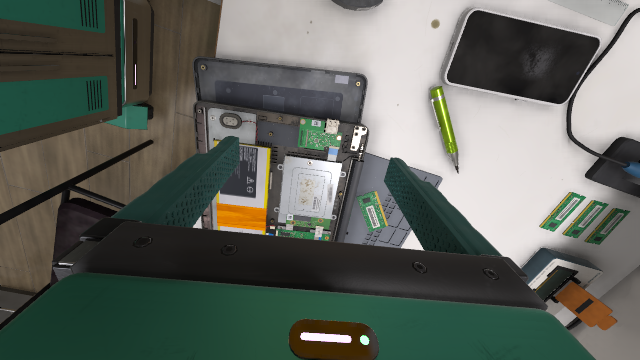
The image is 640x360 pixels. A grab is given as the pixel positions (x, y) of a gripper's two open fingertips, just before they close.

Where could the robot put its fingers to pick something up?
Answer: [[430, 140], [459, 127]]

